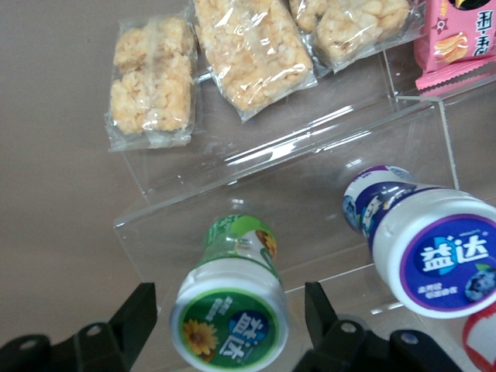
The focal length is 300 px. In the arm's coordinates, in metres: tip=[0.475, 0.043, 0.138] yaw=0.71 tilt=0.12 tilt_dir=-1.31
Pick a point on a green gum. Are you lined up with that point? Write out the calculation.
Green gum: at (236, 305)
Where the gripper would land: (232, 289)
Gap right in the picture ≈ 0.004 m
Gap up in the picture ≈ 0.007 m (as if seen from straight overhead; perspective puts the point's pixel below the landing spot)
Picture right, in the arm's axes = (cos(yaw), sin(yaw)) = (cos(0.71), sin(0.71)) = (0.758, 0.652)
Picture up, in the arm's axes = (-sin(yaw), cos(yaw)) = (-0.652, 0.758)
Move = gap right × picture right + gap up × picture up = 0.004 × (0.758, 0.652) + 0.007 × (-0.652, 0.758) = (-0.002, 0.008) m
Target = tip + move = (0.475, 0.043) + (-0.002, 0.008) = (0.473, 0.051) m
Distance to move = √((-0.002)² + 0.008²) = 0.008 m
Lined up (within 0.02 m)? 0.008 < 0.02, so yes
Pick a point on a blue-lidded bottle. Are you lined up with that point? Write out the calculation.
Blue-lidded bottle: at (422, 236)
Where the gripper would land: (232, 289)
Gap right in the picture ≈ 0.080 m
Gap up in the picture ≈ 0.039 m
Picture right, in the arm's axes = (cos(yaw), sin(yaw)) = (cos(0.71), sin(0.71)) = (0.758, 0.652)
Picture up, in the arm's axes = (-sin(yaw), cos(yaw)) = (-0.652, 0.758)
Move = gap right × picture right + gap up × picture up = 0.080 × (0.758, 0.652) + 0.039 × (-0.652, 0.758) = (0.035, 0.082) m
Target = tip + move = (0.475, 0.043) + (0.035, 0.082) = (0.510, 0.125) m
Distance to move = √(0.035² + 0.082²) = 0.089 m
Lined up (within 0.02 m)? 0.089 ≥ 0.02, so no
